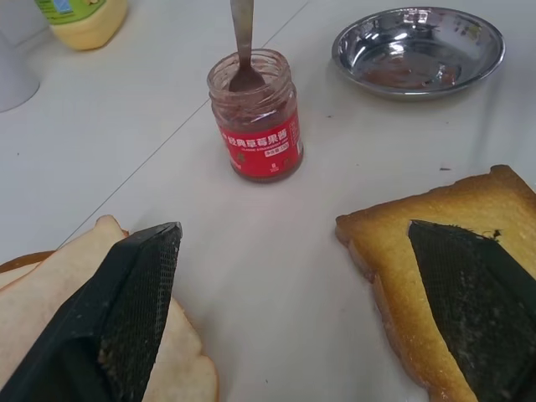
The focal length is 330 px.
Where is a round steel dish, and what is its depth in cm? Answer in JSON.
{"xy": [412, 54], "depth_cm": 31.6}
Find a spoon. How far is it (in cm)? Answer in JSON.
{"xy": [246, 79], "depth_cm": 20.1}
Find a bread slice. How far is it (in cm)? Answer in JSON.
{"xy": [484, 204], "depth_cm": 18.7}
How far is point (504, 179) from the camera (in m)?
0.195
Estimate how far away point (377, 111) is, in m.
0.276
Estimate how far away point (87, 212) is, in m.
0.262
